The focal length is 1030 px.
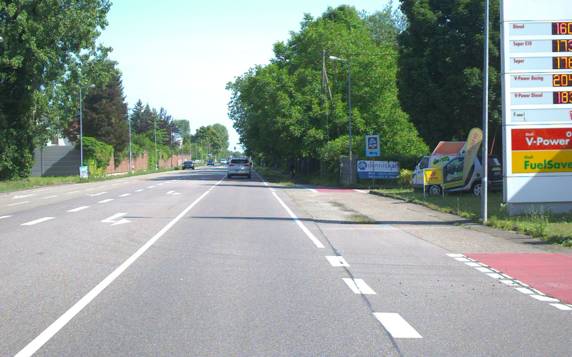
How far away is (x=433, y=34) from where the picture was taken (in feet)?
179

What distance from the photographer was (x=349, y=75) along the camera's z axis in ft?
249

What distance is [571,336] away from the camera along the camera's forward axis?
29.0 feet

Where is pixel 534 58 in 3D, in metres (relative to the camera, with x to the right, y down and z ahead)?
(5.83, -2.80, 24.02)

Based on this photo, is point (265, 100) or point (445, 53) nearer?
point (445, 53)

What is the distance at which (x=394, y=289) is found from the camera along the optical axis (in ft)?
39.1

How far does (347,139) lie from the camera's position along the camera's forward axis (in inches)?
2516

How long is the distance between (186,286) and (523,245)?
8357 millimetres

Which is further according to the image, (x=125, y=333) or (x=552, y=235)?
(x=552, y=235)

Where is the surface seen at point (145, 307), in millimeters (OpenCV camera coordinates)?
(-1426, 1301, 10372)

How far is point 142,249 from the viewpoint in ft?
55.0

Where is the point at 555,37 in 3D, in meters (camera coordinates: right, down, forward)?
(6.31, -3.28, 24.02)

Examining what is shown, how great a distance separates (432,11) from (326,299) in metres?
44.9

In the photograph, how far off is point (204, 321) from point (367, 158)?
48.4 meters

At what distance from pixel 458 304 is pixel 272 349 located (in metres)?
3.42

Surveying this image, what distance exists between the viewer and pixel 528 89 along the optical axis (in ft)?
78.7

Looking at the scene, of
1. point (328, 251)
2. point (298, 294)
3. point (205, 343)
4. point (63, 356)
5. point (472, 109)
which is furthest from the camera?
point (472, 109)

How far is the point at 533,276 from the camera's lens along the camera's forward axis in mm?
13560

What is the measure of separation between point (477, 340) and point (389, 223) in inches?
629

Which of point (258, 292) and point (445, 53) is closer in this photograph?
point (258, 292)

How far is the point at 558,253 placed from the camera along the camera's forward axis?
55.2 feet

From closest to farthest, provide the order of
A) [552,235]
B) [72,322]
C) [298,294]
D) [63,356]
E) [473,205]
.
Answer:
[63,356] → [72,322] → [298,294] → [552,235] → [473,205]

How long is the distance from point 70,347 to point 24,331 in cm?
93
